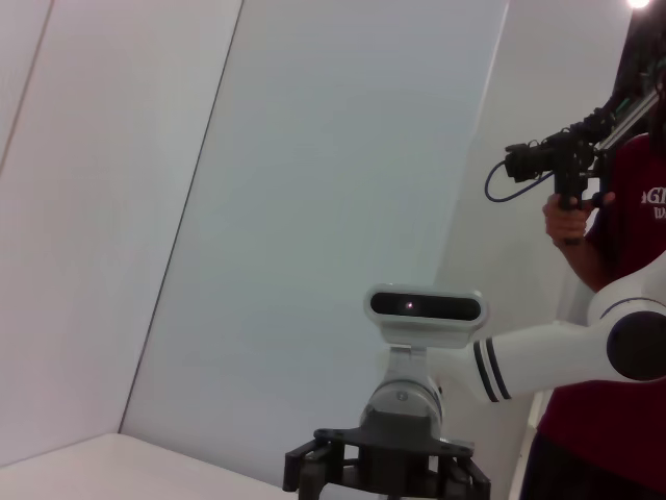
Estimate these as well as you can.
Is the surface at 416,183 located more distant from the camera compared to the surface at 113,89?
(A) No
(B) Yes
(B) Yes

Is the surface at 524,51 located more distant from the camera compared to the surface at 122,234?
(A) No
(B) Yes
(B) Yes

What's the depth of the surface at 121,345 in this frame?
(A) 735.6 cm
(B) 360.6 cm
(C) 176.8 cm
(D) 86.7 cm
(D) 86.7 cm

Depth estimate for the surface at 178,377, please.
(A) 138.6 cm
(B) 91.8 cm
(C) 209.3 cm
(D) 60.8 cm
(B) 91.8 cm

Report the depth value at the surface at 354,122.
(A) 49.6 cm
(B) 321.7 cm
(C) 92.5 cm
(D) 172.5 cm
(C) 92.5 cm

